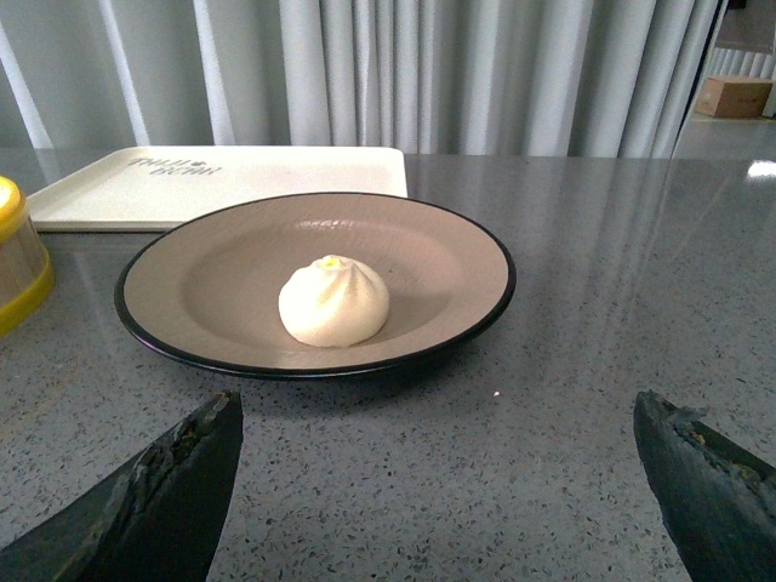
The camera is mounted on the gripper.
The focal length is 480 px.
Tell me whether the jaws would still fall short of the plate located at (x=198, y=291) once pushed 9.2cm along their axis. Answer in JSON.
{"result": true}

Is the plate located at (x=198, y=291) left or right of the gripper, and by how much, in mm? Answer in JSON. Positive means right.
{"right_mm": -123}

